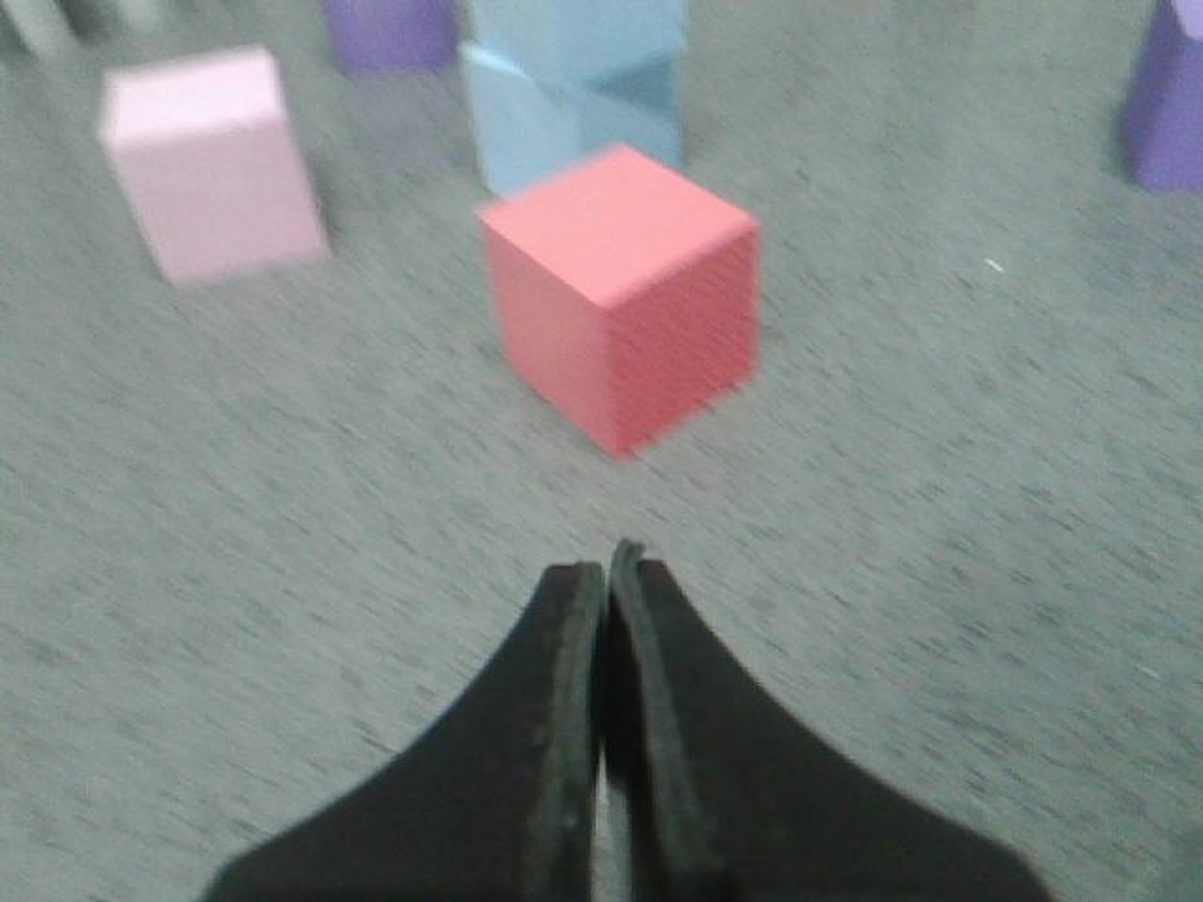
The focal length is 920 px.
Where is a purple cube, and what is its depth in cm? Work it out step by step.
Pixel: (378, 36)
Edges: (331, 35), (455, 35)
Size in pixels = 455 - 331 = 124 px
Physical size ≈ 6.5 cm
Depth = focal length × physical size / size in pixels = 920 × 6.5 / 124 = 48.2 cm
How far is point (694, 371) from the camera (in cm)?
28.7
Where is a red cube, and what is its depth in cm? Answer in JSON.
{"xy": [624, 267], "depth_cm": 25.5}
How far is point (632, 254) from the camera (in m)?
0.26
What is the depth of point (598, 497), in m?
0.28
